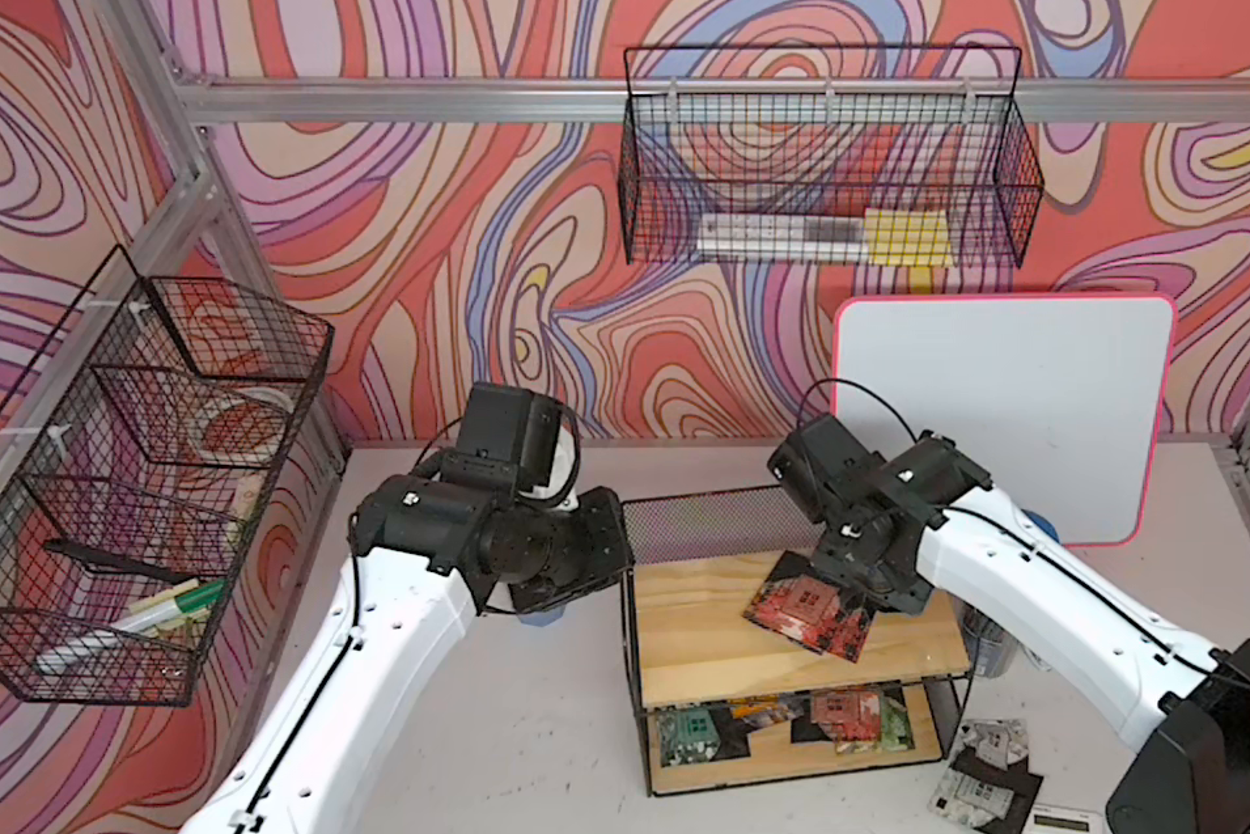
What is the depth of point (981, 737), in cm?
94.1
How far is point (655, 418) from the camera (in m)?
1.236
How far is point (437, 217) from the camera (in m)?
1.026
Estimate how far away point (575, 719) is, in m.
0.976
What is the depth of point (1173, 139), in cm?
97.2
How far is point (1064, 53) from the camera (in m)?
0.906
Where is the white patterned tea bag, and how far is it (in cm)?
(988, 782), 92.2 cm
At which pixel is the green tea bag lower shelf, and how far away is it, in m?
(689, 735), 0.946 m
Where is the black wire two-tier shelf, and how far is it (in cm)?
(725, 694), 80.3 cm
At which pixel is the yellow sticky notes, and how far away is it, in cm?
(892, 228), 92.4 cm
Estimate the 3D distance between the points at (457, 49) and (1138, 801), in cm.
85.8
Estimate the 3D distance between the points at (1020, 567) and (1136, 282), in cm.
66.2
